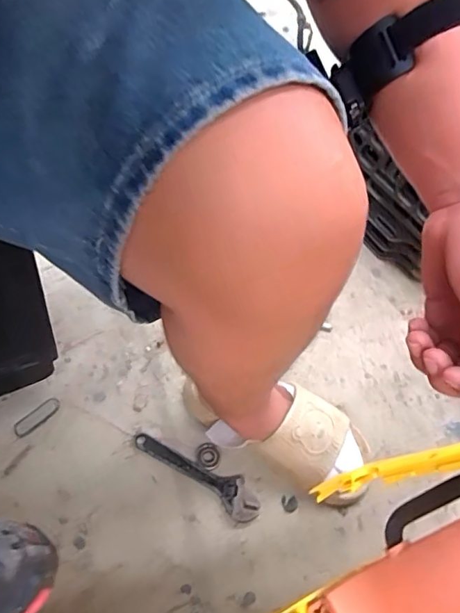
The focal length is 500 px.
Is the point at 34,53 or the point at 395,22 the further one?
the point at 395,22

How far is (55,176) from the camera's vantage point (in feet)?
0.950

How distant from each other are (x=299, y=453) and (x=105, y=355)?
0.328m

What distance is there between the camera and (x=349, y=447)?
2.169 feet

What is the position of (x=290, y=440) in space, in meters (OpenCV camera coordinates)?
(0.077, 0.173, 0.623)

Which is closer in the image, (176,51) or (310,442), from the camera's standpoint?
(176,51)

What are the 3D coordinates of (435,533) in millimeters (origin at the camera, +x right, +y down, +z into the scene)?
(182, 201, 418)

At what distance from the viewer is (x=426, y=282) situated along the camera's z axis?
356 millimetres

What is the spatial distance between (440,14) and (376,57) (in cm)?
4.1

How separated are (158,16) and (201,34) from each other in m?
0.024

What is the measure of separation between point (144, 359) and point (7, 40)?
1.698 feet

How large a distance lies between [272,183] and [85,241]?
0.405ft

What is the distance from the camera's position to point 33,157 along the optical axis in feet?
0.974

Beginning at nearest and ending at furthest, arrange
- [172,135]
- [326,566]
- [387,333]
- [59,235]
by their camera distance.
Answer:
[172,135] < [59,235] < [326,566] < [387,333]

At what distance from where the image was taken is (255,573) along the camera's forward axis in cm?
59.8

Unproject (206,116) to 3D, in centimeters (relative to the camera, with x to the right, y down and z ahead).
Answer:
(-1.0, -8.1, 23.4)

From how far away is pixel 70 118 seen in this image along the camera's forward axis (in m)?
0.273

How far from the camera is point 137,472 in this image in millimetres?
664

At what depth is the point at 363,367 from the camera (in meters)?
0.770

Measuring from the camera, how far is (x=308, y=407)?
64.8cm

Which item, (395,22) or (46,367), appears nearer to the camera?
(395,22)

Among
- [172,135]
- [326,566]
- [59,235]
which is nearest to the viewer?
[172,135]

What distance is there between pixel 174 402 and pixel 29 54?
1.705 feet
